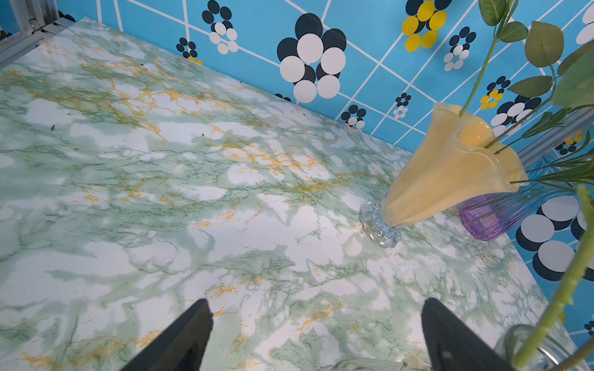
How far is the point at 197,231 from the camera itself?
30.6cm

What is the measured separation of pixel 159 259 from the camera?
10.70 inches

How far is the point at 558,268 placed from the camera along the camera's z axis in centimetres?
59.6

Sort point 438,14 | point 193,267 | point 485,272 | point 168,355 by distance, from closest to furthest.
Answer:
point 168,355, point 193,267, point 438,14, point 485,272

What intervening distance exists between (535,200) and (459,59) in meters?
0.344

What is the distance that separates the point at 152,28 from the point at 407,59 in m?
0.527

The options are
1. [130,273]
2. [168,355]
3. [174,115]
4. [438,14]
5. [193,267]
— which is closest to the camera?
[168,355]

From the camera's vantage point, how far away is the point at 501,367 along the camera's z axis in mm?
60

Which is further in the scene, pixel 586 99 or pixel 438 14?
pixel 438 14

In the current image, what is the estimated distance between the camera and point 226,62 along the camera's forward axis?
502 mm

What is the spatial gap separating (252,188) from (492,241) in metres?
0.675

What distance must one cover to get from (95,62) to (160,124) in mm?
144

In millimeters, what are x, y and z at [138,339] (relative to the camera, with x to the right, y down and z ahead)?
(-145, 133, 230)

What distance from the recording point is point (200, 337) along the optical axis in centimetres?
9.2

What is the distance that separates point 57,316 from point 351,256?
13.42 inches

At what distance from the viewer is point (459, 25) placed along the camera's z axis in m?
0.454

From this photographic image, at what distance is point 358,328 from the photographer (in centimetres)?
32.0

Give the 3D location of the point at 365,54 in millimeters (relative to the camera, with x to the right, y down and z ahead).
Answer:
(153, -270, 496)

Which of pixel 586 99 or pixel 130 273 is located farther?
pixel 130 273

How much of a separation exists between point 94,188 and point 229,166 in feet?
0.536

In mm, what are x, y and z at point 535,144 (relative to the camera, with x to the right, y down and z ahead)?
(741, -117, 669)

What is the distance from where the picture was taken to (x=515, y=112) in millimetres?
620

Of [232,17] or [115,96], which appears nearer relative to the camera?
[115,96]
